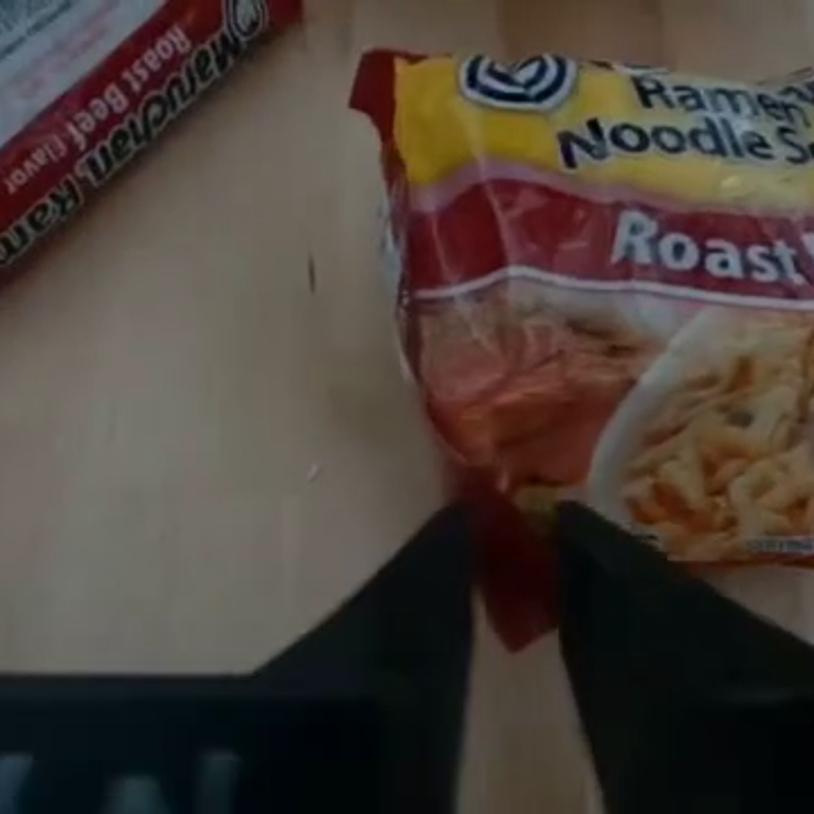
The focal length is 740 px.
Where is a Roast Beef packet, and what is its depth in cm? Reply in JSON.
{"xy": [677, 317], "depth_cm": 11.0}
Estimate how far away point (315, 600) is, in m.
0.135
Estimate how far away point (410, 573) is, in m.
0.080
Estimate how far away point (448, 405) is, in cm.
11.0
